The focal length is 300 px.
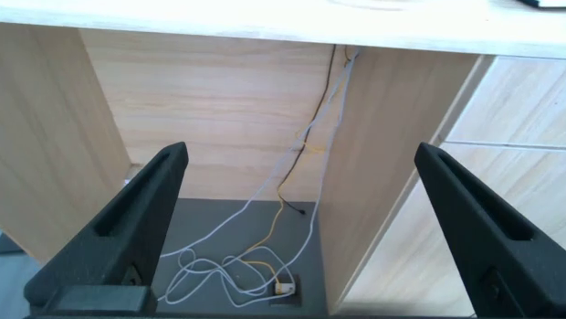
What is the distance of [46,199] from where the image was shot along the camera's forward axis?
70.3 centimetres

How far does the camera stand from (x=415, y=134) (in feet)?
1.674

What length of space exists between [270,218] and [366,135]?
640 mm

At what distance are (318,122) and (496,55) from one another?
700mm

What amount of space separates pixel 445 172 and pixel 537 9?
1.342ft

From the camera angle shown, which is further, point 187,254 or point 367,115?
point 187,254

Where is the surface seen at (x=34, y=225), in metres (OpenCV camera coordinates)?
(-0.542, 0.143, 0.668)

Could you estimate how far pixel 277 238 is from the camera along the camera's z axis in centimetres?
120.0

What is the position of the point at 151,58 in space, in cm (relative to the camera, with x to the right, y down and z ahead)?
(-36.8, -28.2, 86.1)

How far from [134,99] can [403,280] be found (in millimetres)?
923

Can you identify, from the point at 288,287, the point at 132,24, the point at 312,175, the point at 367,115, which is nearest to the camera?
the point at 132,24

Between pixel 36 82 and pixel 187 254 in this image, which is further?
pixel 187 254

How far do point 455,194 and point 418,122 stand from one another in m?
0.435

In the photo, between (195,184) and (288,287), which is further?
(195,184)

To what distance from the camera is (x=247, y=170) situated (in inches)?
46.93

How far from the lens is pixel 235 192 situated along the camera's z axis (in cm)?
129.1

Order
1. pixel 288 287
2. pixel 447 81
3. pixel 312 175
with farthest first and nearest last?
pixel 312 175 > pixel 288 287 > pixel 447 81

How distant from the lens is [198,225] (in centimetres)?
122.2

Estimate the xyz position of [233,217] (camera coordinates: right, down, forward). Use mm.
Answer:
(-201, 238, 1246)

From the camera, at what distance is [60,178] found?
0.751 metres

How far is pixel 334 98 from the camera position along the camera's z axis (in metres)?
0.939

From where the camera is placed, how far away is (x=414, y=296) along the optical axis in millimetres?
840

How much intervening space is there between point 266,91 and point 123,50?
408 mm
